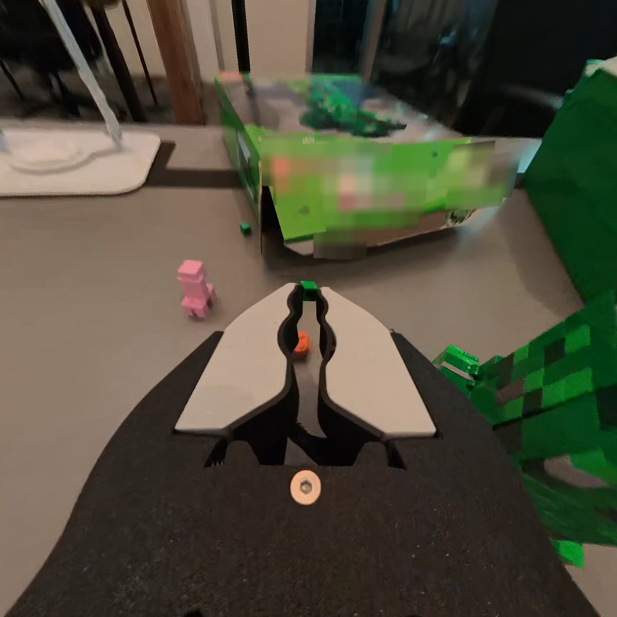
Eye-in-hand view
Query: What's the as-the-crow-flies distance from the large green blocky model near column 550, row 417 to the surface at column 26, row 434?
Result: About 24.1 centimeters.
Query: distance camera the surface at column 371, row 602
Result: About 3.7 centimeters.
Query: I want to know how far the surface at column 565, row 106 is from the camera.
Result: About 31.2 centimeters.
Query: If you measured straight from the surface at column 154, row 505 to the surface at column 565, row 106 with a ruler, what would you get?
Result: About 51.1 centimeters.
Query: depth from camera for the large green blocky model near column 550, row 417
Result: About 7.2 centimeters.
Query: I want to know how far the surface at column 341, row 99 is from the camera.
Result: About 31.3 centimeters.
Query: Depth reading at the surface at column 540, row 395?
Result: About 8.0 centimeters.
